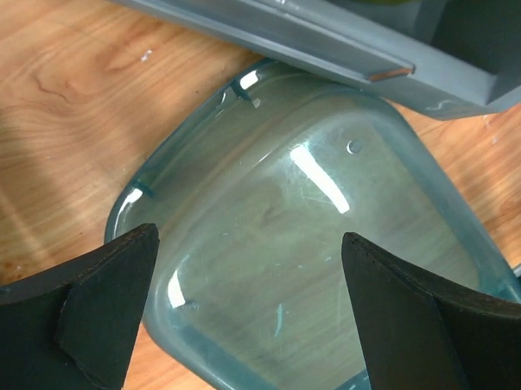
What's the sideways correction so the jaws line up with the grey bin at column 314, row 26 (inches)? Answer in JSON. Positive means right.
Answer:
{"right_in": 1.2}
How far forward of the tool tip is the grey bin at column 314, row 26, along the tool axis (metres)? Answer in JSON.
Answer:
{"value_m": 0.084}
